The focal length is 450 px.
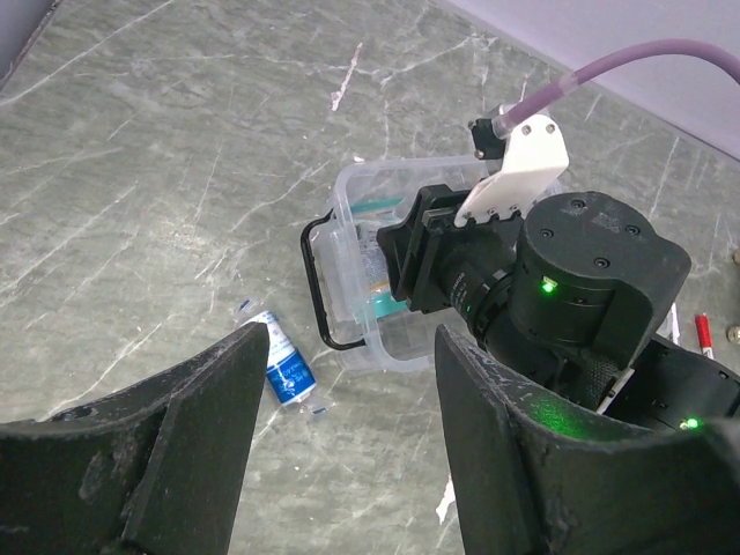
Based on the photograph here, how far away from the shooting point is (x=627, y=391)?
0.24 metres

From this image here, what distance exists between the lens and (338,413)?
1.389 ft

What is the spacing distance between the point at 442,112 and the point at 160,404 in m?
0.54

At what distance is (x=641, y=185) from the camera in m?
0.63

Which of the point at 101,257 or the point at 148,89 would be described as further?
the point at 148,89

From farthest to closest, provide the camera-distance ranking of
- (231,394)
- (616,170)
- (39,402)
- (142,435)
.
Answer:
1. (616,170)
2. (39,402)
3. (231,394)
4. (142,435)

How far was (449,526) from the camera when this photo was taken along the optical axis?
1.413 feet

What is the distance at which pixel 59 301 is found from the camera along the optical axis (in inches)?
14.68

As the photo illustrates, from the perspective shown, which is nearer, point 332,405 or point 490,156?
point 490,156

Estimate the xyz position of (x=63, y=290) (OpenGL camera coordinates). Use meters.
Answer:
(-0.256, -0.009, -0.376)

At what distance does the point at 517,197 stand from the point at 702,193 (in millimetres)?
562

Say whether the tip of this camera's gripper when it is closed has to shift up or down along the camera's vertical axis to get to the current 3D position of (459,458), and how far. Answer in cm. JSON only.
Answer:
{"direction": "down", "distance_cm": 2.2}

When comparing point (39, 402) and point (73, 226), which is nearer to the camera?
point (39, 402)

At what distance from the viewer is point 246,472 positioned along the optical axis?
0.39 m

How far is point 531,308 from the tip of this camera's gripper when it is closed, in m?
0.11

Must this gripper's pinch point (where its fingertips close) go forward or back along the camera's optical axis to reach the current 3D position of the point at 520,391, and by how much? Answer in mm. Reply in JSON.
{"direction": "back", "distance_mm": 58}

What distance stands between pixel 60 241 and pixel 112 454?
0.40 m

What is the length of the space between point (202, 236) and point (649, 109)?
67.0cm

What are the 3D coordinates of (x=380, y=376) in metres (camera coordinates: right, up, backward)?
(0.012, -0.094, -0.445)

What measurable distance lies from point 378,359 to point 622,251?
0.18m

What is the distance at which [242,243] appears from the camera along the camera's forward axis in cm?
43.3

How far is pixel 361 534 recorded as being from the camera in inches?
15.91

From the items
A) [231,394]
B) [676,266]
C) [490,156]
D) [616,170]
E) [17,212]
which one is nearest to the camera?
[231,394]

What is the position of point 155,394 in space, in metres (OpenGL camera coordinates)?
(-0.041, -0.022, -0.086)

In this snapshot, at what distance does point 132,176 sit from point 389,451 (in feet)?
1.16

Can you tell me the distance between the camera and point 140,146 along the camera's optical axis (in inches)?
16.70

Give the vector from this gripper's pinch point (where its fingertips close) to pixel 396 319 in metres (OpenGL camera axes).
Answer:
(0.027, -0.021, -0.316)
